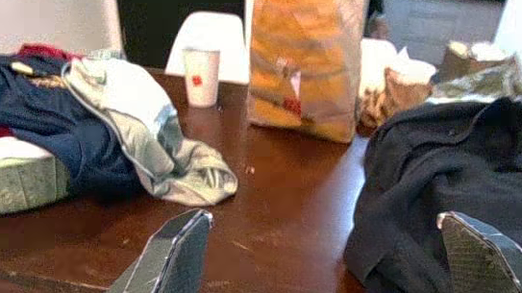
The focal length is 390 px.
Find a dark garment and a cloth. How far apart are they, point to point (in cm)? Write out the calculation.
Dark garment: at (440, 158), depth ≈ 36.0 cm
Cloth: at (180, 169), depth ≈ 47.0 cm
Gap across the image ≈ 27.3 cm
Depth gap = 47.0 - 36.0 = 11.0 cm
Total distance = sqrt(gap across the image^2 + depth gap^2) = sqrt(27.3^2 + 11.0^2) = 29.4 cm
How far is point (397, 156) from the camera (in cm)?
40.1
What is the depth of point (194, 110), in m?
0.71
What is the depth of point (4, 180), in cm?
37.8
